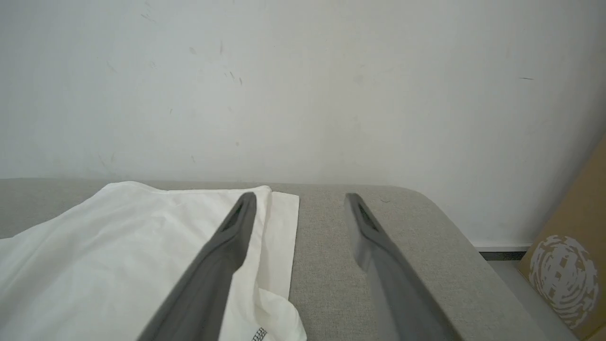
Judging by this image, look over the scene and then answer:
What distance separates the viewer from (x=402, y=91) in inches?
20.95

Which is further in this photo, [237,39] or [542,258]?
[542,258]

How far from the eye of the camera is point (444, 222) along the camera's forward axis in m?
0.410

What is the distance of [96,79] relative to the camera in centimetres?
51.9

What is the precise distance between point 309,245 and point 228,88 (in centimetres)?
39.0

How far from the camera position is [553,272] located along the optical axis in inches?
23.82

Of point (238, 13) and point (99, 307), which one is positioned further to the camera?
point (238, 13)

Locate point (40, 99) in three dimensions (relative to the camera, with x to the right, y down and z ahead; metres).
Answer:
(-0.650, -0.177, 0.550)

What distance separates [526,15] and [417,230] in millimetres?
519

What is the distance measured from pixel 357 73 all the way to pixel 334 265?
1.335 ft

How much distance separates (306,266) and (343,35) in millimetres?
441

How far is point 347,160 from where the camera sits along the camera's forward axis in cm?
61.2

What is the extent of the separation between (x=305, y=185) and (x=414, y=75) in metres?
0.349

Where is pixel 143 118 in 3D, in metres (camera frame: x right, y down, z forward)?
(-0.386, -0.125, 0.566)

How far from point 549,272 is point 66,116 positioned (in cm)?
136.6

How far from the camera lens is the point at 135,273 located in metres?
0.271

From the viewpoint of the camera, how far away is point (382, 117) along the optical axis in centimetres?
56.0

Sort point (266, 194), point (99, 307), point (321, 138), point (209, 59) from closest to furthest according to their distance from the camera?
point (99, 307) → point (266, 194) → point (209, 59) → point (321, 138)

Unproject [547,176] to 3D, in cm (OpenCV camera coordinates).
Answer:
(69.1, 1.9, 62.0)

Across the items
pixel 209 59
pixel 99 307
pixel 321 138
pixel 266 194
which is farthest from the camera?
pixel 321 138

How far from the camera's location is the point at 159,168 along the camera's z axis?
63.3 cm

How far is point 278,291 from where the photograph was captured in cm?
26.2

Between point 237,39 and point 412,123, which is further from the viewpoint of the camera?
point 412,123
